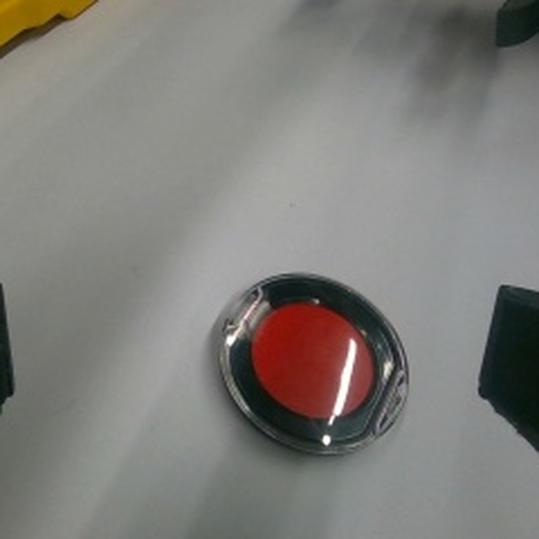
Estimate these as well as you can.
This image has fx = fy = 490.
Prompt: The red disc — how wide is it in reality? Give it in mm. Tell me briefly.
Response: roughly 40 mm

